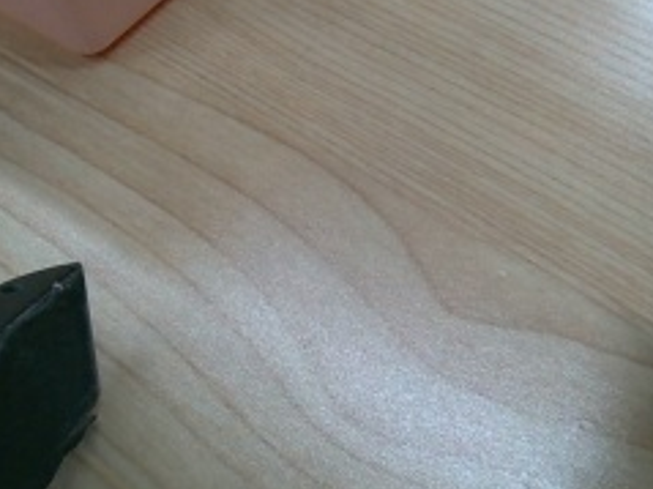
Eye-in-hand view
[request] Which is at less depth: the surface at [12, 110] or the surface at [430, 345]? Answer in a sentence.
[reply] The nearer to the camera, of the surface at [12, 110] and the surface at [430, 345], is the surface at [430, 345].
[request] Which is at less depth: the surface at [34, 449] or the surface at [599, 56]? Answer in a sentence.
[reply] The nearer to the camera, of the surface at [34, 449] and the surface at [599, 56], is the surface at [34, 449].
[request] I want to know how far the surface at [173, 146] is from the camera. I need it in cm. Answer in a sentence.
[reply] From the lens, the surface at [173, 146] is about 11.9 cm away.
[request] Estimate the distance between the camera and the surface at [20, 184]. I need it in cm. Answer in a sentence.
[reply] The surface at [20, 184] lies at roughly 11.5 cm from the camera.
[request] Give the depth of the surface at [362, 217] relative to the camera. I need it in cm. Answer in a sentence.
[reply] From the look of it, the surface at [362, 217] is 11.1 cm from the camera.
